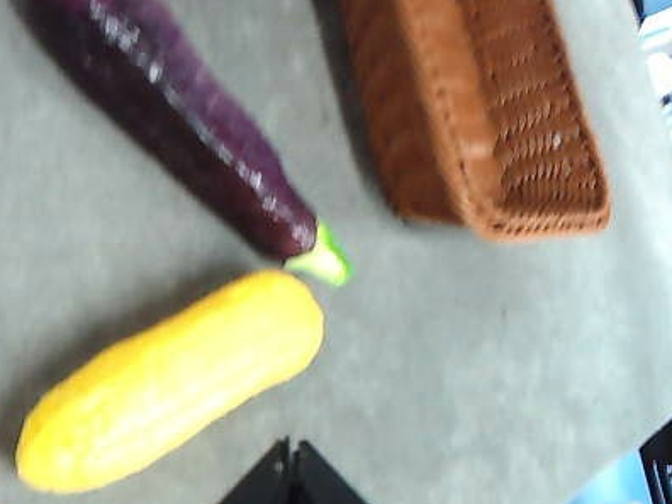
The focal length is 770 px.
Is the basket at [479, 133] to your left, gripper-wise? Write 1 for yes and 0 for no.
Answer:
0
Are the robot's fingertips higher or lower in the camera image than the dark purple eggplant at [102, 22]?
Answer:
lower
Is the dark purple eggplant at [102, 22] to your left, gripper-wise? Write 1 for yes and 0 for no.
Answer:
1
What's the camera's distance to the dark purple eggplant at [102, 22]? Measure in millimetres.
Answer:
266 millimetres
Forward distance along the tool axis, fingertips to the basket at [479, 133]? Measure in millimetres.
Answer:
402 millimetres
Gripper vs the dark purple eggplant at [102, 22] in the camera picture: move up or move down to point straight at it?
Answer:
up
